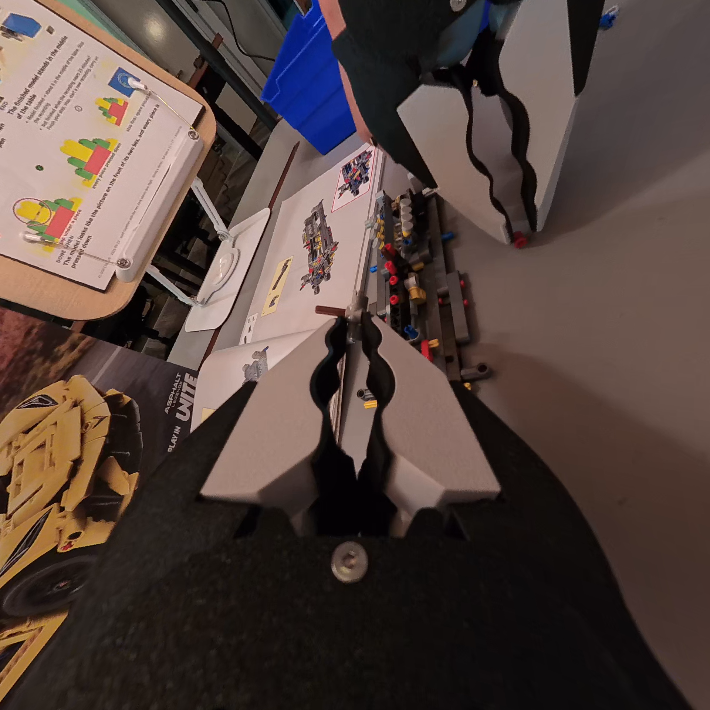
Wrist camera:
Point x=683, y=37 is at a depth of 0.17 m.
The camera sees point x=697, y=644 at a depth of 0.10 m.
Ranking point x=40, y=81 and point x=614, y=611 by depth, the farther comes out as point x=40, y=81.
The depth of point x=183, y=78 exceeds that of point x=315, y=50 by 3.03 m.
